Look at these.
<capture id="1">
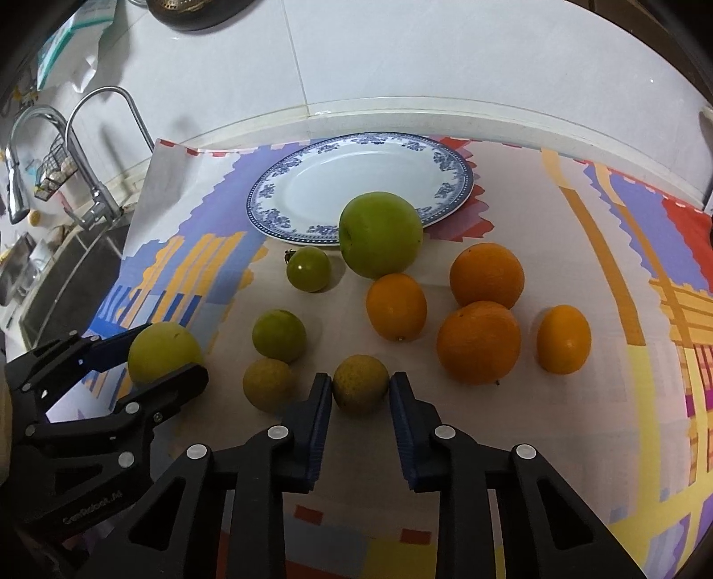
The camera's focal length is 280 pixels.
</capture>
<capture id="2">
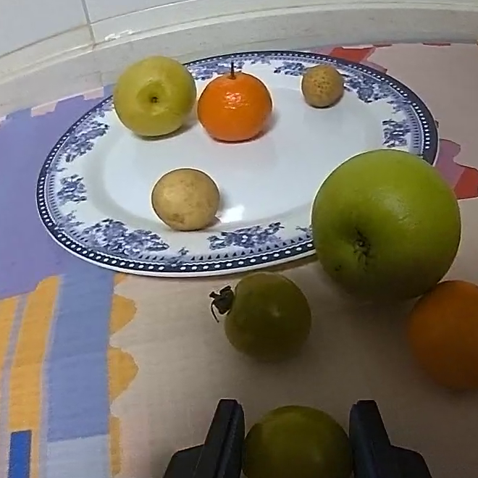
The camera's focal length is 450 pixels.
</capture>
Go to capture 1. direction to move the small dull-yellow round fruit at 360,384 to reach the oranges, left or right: right
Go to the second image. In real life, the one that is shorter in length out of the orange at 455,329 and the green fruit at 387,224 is the orange.
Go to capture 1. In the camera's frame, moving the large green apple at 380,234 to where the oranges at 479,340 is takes 4.0 centimeters to the right, 5.1 centimeters down and 2.7 centimeters back.
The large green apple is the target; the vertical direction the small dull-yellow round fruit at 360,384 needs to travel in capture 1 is up.
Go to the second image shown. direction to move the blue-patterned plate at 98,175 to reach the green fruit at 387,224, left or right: right
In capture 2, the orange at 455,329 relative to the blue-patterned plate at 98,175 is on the right.
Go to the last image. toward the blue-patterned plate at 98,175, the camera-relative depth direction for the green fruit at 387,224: farther
